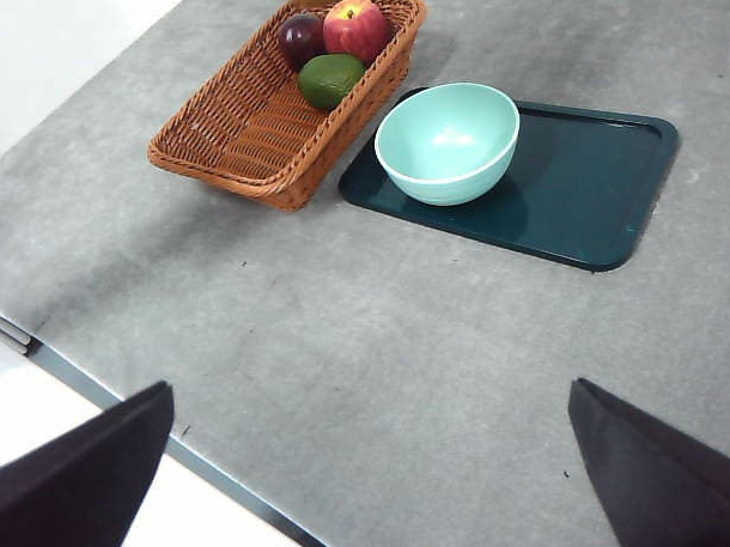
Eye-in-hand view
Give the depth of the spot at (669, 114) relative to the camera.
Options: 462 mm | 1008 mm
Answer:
462 mm
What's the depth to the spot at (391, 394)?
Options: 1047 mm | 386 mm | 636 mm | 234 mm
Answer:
386 mm
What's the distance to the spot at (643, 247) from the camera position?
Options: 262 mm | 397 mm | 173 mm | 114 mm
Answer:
397 mm
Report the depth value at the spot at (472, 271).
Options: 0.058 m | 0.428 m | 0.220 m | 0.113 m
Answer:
0.428 m
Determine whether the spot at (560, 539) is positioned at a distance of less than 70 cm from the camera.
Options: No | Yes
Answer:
Yes
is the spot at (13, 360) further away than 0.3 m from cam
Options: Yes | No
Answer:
Yes
